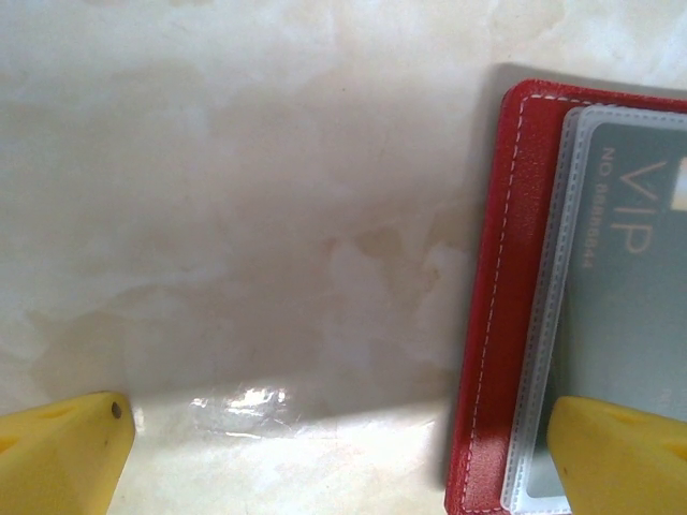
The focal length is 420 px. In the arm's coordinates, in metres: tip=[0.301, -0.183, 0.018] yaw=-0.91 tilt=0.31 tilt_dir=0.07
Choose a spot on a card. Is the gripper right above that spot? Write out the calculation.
Card: pixel (633, 269)
Spot straight below the gripper: (335, 400)
Error right in the image ≈ 0.062 m
Error up in the image ≈ 0.033 m
Image right, in the arm's axes = (cos(yaw), sin(yaw)) = (cos(-0.91), sin(-0.91)) = (0.614, -0.790)
Image up, in the arm's axes = (-sin(yaw), cos(yaw)) = (0.790, 0.614)
Move = error right × image right + error up × image up = 0.062 × (0.614, -0.790) + 0.033 × (0.790, 0.614) = (0.064, -0.029) m
Goal = tip + move = (0.301, -0.183) + (0.064, -0.029) = (0.365, -0.212) m
Distance to move = √(0.064² + (-0.029)²) = 0.070 m
Lined up (within 0.02 m)? 0.070 ≥ 0.02, so no
